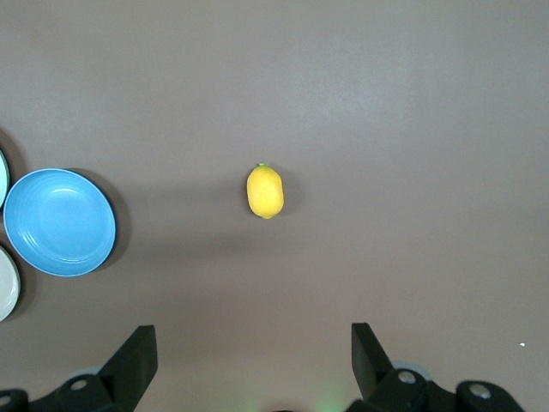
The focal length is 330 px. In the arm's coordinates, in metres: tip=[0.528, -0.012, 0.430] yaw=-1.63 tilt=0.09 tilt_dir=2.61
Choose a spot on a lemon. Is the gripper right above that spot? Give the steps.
Lemon: pixel (266, 195)
Going straight down, the gripper lands at: (277, 196)
Gap right in the image ≈ -0.017 m
Gap up in the image ≈ 0.003 m
Image right, in the arm's axes = (cos(yaw), sin(yaw)) = (cos(-1.63), sin(-1.63)) = (-0.059, -0.998)
Image up, in the arm's axes = (-sin(yaw), cos(yaw)) = (0.998, -0.059)
Move = gap right · image right + gap up · image up = -0.017 · (-0.059, -0.998) + 0.003 · (0.998, -0.059) = (0.004, 0.017) m
New position = tip + move = (0.528, -0.012) + (0.004, 0.017) = (0.532, 0.005) m
Distance to move = √(0.004² + 0.017²) = 0.017 m
Lined up (within 0.02 m)? 0.017 < 0.02, so yes
